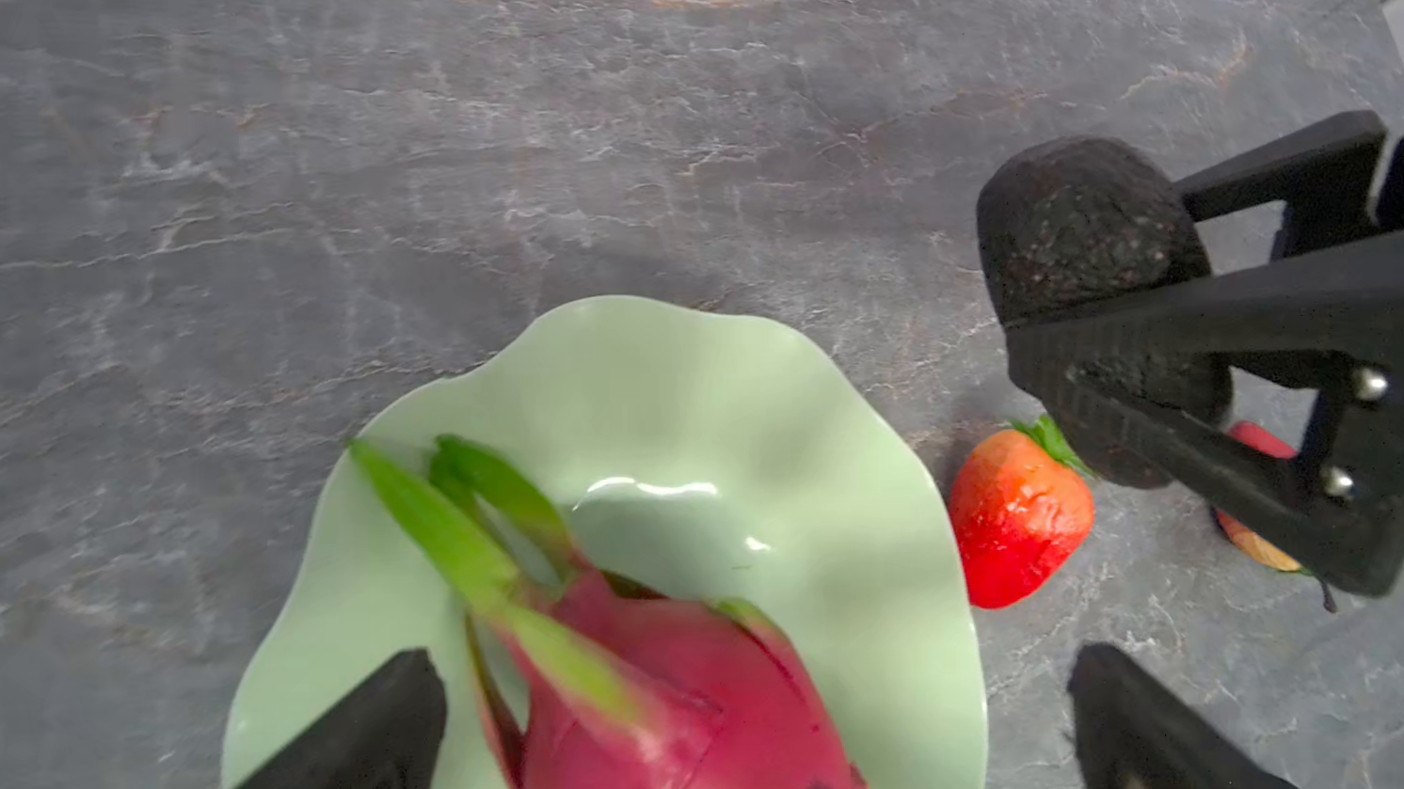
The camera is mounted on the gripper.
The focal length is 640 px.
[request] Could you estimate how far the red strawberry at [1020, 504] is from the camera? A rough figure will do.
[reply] about 0.27 metres
